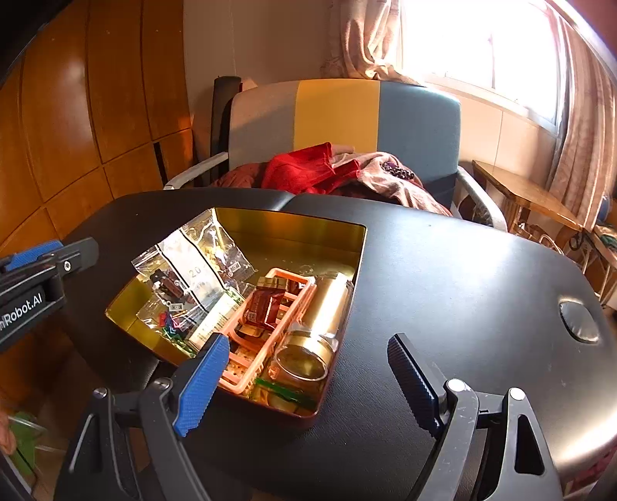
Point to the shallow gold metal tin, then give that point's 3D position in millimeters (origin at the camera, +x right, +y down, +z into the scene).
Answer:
(308, 227), at (2, -67, 371)

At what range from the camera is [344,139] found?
2.986 ft

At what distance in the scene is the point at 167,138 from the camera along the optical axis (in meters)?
1.136

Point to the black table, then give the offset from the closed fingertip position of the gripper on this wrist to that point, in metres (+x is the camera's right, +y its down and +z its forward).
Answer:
[462, 277], offset (0.252, -0.025, 0.199)

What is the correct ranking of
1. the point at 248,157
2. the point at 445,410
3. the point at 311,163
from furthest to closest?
1. the point at 248,157
2. the point at 311,163
3. the point at 445,410

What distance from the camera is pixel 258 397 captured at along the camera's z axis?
0.654ft

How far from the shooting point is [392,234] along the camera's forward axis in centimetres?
42.3

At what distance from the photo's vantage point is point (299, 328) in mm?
194

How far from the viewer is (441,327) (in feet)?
0.857

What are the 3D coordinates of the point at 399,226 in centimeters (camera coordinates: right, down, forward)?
(18.3, -8.6, 44.2)

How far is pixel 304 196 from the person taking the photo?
0.559m

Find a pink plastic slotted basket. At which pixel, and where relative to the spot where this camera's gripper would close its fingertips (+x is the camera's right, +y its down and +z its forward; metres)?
[270,323], offset (-0.035, 0.011, 0.078)

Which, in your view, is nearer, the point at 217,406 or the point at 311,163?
the point at 217,406

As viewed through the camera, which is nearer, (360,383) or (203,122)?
(360,383)

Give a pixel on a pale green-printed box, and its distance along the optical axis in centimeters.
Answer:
(212, 323), 20.8 centimeters

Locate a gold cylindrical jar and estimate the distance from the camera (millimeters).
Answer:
(320, 320), 204 millimeters

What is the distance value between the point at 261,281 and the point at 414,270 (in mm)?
239

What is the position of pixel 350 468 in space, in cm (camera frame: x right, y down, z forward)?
(3.7, 17.3, 15.1)

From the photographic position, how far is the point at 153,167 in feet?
3.620

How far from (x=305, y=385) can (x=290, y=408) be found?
3.2 centimetres

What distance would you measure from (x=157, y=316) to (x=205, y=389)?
179 millimetres

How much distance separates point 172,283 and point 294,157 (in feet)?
2.745
